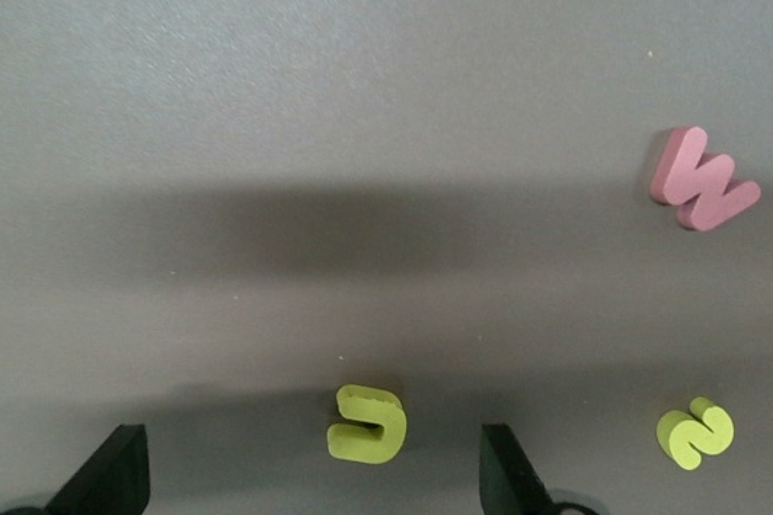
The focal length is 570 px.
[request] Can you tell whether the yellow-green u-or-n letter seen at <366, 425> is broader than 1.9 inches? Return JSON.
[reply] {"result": false}
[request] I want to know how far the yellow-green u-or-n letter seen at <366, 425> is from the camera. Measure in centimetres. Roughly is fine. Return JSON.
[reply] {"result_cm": 19}
